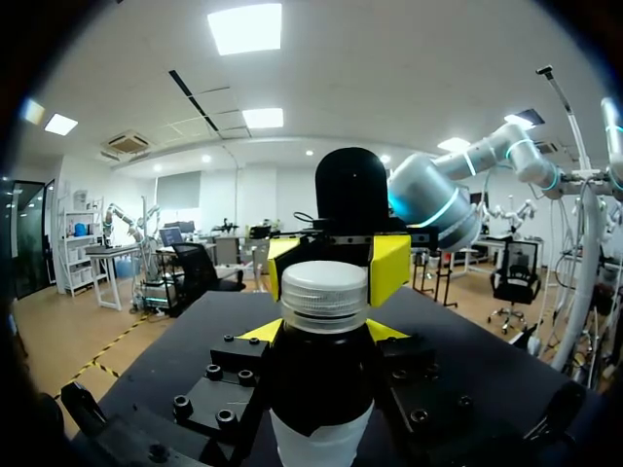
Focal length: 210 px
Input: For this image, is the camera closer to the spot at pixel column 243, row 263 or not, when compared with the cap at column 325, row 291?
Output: no
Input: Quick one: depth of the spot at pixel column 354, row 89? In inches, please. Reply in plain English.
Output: The camera is separated from the spot at pixel column 354, row 89 by 68.1 inches.
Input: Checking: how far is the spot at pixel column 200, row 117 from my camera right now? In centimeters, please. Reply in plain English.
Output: The range from the camera to the spot at pixel column 200, row 117 is 194.1 centimeters.
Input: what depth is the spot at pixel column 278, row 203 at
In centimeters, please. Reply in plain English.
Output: The depth of the spot at pixel column 278, row 203 is 387.9 centimeters.
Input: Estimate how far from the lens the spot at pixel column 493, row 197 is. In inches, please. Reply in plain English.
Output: The spot at pixel column 493, row 197 lies at roughly 163.9 inches from the camera.
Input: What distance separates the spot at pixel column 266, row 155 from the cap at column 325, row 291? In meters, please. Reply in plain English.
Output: Between the spot at pixel column 266, row 155 and the cap at column 325, row 291, the distance is 3.744 meters.
